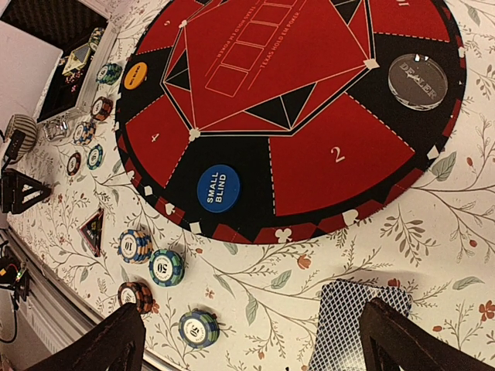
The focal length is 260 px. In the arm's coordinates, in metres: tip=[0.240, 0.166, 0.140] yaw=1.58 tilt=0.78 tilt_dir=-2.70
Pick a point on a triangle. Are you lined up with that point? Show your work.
Triangle: pixel (295, 100)
Where the gripper would land, going straight down: (311, 279)
Offset right in the picture ≈ -0.003 m
Offset up in the picture ≈ 0.170 m
Picture right, in the arm's axes = (cos(yaw), sin(yaw)) = (cos(1.58), sin(1.58)) = (-0.009, 1.000)
Picture up, in the arm's axes = (-sin(yaw), cos(yaw)) = (-1.000, -0.009)
Move = offset right · picture right + offset up · picture up = -0.003 · (-0.009, 1.000) + 0.170 · (-1.000, -0.009) = (-0.170, -0.005) m
New position = tip + move = (0.240, 0.166) + (-0.170, -0.005) = (0.070, 0.161) m
Length of the move = √((-0.170)² + (-0.005)²) = 0.170 m
Lined up (within 0.02 m)? 0.170 ≥ 0.02, so no
